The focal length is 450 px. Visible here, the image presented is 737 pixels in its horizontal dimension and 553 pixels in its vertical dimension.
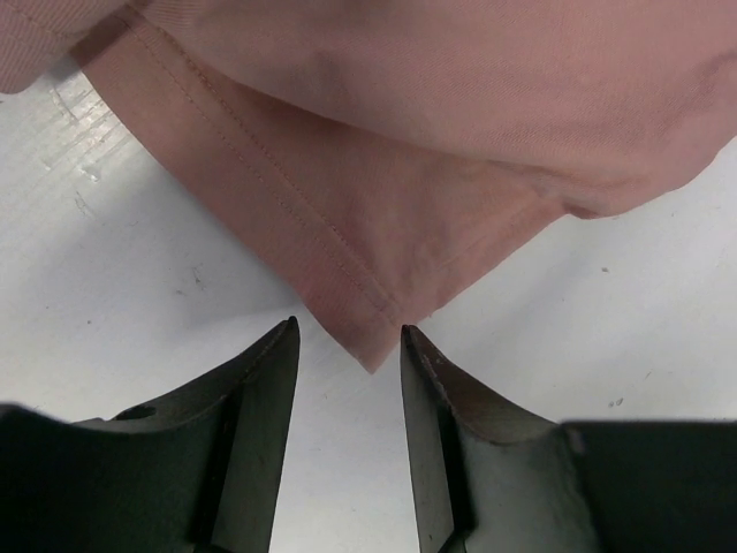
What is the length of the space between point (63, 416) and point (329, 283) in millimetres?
107

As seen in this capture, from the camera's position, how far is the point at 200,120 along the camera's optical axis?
0.129 m

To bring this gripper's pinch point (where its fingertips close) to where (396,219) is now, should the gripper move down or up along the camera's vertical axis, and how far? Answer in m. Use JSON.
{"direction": "up", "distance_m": 0.039}

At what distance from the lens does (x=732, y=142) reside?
178 millimetres

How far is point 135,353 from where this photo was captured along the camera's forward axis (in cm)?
15.7

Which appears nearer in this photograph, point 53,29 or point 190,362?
point 53,29

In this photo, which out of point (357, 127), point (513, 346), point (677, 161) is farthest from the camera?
point (513, 346)

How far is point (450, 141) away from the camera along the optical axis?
0.130 metres

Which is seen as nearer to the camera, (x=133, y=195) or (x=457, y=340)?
(x=133, y=195)

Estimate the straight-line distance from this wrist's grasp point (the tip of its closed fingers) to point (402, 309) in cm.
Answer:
3.1

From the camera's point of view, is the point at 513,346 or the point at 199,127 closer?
the point at 199,127

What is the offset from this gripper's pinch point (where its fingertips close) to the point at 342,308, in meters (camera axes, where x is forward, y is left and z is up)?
(0.016, 0.003, 0.007)

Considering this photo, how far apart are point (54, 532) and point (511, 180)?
0.153 m

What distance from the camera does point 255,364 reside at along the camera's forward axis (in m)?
0.103

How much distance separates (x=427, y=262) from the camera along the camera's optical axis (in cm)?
16.7

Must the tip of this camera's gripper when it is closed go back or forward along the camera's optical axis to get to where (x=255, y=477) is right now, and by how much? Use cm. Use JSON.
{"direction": "back", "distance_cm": 5.5}

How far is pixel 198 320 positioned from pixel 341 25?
0.104 metres

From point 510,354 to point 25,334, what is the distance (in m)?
0.184

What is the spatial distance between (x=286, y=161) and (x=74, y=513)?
113 millimetres

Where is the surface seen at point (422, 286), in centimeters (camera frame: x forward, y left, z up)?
(17.1, -2.1, -0.3)

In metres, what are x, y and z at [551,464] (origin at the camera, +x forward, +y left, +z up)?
(0.036, -0.015, -0.015)

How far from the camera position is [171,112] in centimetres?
12.7

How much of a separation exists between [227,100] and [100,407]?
118 millimetres

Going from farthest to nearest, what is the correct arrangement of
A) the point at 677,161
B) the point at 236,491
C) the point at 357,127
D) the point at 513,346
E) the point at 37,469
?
the point at 513,346, the point at 677,161, the point at 357,127, the point at 236,491, the point at 37,469

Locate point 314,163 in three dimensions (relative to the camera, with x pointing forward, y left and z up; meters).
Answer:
(0.142, 0.016, 0.037)

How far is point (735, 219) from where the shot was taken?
0.647 feet

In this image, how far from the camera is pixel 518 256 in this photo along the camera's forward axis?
0.178 m
